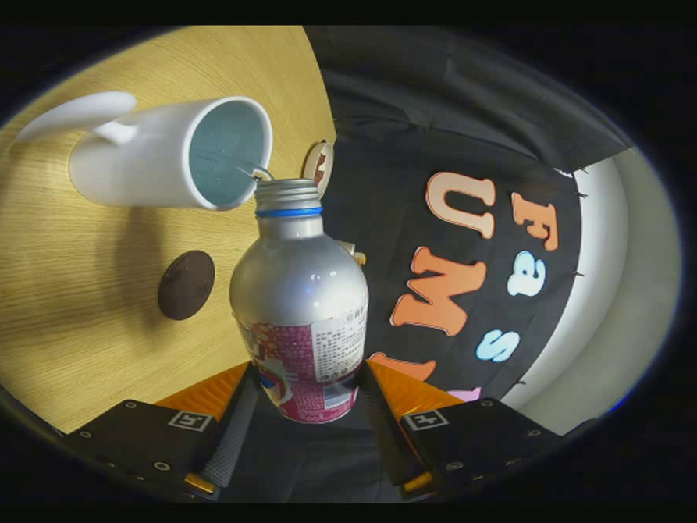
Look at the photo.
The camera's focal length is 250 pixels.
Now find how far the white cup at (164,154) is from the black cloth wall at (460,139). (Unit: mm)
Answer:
1151 mm
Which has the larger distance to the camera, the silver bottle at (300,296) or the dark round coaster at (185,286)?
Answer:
the dark round coaster
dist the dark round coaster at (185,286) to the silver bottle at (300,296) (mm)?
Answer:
218 mm
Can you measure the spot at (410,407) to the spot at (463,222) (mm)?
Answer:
913 mm
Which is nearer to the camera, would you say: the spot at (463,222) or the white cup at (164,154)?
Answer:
the white cup at (164,154)
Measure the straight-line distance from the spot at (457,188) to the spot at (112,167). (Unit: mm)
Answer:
1012 mm
